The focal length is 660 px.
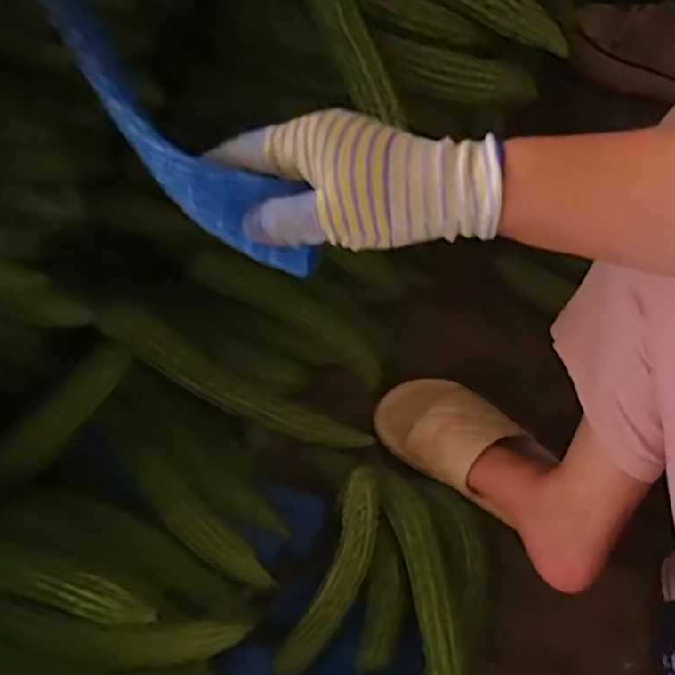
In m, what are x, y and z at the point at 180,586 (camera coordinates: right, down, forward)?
(-0.139, 0.231, 0.621)

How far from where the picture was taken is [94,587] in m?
0.551

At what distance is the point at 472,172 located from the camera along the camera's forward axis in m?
0.330

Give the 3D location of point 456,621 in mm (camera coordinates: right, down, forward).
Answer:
(113, 265, 591)

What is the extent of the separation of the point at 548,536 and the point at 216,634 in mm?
303

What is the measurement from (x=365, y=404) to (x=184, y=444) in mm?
188

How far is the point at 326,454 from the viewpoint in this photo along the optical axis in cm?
69.3

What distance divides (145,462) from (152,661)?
171 millimetres

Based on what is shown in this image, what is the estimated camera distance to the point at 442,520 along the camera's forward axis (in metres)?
0.642

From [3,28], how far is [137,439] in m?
0.340

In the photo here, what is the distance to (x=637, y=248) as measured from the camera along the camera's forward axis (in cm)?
34.3

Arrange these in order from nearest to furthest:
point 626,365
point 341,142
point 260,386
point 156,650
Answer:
point 341,142
point 626,365
point 156,650
point 260,386

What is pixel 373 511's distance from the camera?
2.054 ft

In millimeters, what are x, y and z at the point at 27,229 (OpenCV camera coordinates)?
(-259, -88, 622)

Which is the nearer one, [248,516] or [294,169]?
[294,169]

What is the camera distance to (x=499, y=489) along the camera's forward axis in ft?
1.993

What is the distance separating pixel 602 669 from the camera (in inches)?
24.12

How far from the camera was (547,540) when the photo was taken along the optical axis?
581mm

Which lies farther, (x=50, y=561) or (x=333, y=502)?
(x=333, y=502)

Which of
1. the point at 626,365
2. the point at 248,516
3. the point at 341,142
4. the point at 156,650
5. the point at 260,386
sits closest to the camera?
the point at 341,142

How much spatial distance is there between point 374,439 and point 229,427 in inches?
5.95

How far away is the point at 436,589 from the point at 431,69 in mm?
458

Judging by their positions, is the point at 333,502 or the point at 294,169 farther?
the point at 333,502
